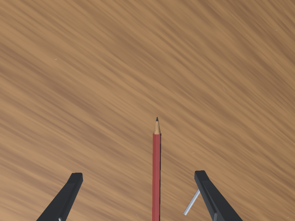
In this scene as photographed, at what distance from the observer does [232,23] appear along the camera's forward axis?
0.727ft

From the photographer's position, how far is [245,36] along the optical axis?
0.23 metres

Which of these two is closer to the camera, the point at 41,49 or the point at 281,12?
the point at 41,49

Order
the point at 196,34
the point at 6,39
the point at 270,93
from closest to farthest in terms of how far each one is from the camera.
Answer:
1. the point at 6,39
2. the point at 196,34
3. the point at 270,93

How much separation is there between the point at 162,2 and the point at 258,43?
0.13 meters

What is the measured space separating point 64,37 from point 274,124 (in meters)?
0.27

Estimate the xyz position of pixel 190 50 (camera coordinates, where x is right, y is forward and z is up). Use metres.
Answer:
(0.049, 0.215, 0.068)

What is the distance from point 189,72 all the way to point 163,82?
0.107 ft

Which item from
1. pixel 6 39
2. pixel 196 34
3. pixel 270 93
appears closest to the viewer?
pixel 6 39

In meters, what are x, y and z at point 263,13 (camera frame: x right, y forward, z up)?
(0.141, 0.229, 0.117)

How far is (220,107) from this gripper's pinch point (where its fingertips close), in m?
0.14

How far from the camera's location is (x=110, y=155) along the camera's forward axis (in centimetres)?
20.8

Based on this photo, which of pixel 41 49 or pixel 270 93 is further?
pixel 270 93

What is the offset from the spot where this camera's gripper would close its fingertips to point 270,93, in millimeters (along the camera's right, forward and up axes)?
(164, 102, 71)

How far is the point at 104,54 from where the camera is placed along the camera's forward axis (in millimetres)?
196

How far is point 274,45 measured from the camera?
0.24 meters

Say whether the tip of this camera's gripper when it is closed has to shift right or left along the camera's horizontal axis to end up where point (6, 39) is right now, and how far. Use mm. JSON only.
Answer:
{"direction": "left", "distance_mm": 126}

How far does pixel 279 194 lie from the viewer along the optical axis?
26.4 centimetres

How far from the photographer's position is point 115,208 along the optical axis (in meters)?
0.22

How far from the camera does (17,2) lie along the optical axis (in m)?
0.17

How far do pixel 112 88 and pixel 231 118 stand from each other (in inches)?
5.90

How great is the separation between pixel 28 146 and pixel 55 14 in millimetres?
133

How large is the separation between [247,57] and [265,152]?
0.420 ft

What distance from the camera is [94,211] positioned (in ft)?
0.69

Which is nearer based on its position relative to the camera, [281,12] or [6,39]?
[6,39]

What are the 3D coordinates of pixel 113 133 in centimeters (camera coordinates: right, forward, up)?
(-3.7, 20.7, -2.4)
